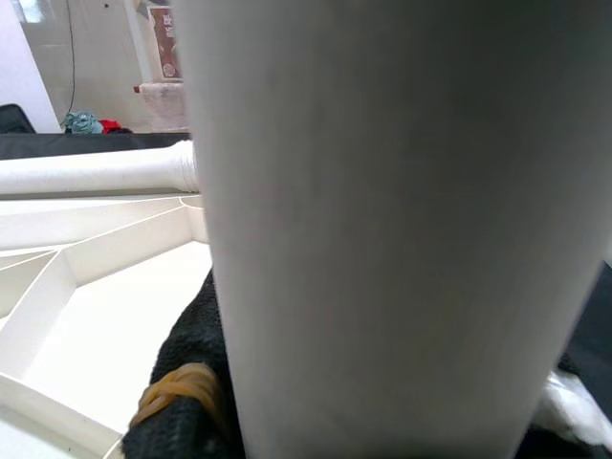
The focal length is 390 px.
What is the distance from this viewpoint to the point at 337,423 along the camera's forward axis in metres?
0.060

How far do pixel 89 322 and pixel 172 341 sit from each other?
0.708 ft

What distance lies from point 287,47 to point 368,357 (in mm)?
40

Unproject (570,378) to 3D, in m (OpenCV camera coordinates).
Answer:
(0.046, 0.026, 0.068)

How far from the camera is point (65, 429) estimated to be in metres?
0.182

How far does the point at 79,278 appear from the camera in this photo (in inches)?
10.92

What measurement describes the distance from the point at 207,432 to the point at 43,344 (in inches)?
8.70

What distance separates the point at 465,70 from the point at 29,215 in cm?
38.4

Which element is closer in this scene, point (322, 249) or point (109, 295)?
point (322, 249)

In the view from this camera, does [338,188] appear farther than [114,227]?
No

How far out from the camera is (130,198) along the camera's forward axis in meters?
0.367

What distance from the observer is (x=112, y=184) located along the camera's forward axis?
1.190 feet

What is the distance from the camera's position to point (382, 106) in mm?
40

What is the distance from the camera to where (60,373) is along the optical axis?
213 mm

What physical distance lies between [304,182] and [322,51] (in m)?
0.014

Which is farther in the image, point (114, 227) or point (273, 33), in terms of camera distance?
point (114, 227)

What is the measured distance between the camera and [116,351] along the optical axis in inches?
8.90

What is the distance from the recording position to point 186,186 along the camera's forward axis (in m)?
0.375

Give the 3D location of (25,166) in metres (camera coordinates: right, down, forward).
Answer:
(-0.248, -0.053, 0.348)

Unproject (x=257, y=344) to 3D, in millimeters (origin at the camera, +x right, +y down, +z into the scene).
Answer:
(-7, 18, 59)

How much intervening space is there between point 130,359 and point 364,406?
200 millimetres
